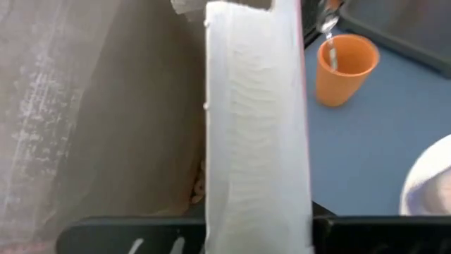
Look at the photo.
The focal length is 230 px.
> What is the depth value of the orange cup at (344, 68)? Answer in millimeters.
372 millimeters
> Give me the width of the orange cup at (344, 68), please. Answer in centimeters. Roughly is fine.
8 centimeters
